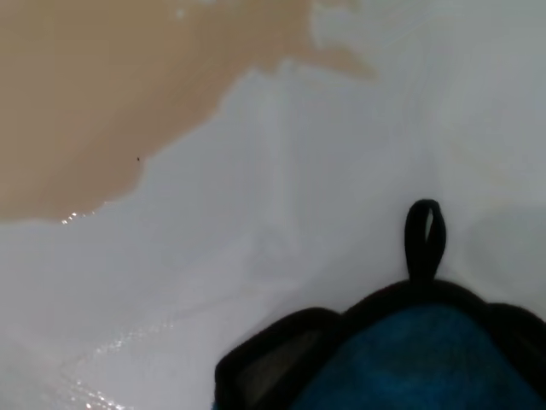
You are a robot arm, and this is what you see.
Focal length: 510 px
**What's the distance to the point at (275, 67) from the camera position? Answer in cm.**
approx. 23.3 centimetres

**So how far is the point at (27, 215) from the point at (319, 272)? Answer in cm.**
approx. 13.3 centimetres

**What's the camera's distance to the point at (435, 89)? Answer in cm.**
approx. 23.3 centimetres

